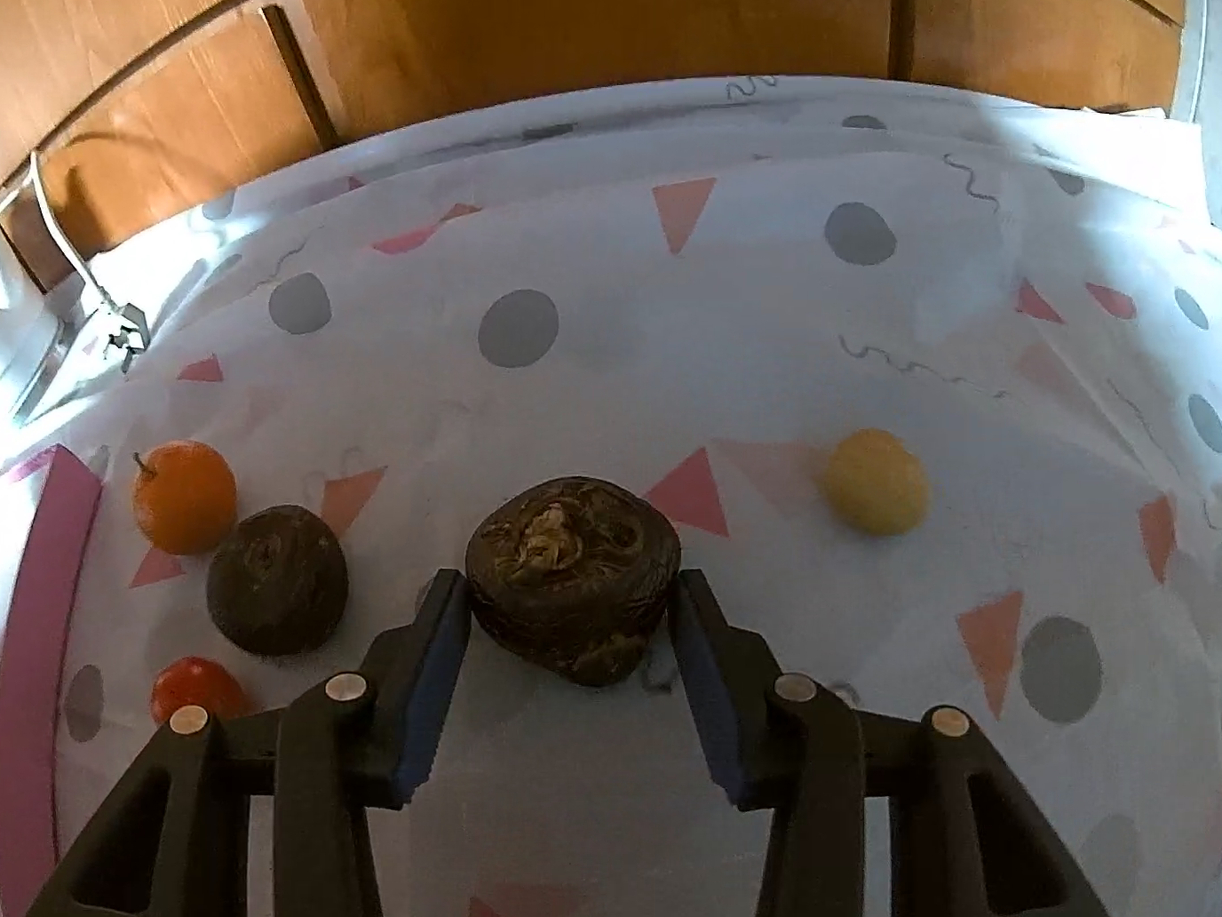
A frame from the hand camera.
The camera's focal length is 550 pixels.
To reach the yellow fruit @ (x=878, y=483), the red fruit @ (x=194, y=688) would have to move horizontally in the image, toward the right.
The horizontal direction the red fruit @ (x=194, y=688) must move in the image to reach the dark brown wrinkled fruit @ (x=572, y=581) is right.
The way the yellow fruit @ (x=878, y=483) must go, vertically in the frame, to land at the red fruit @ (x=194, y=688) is down.
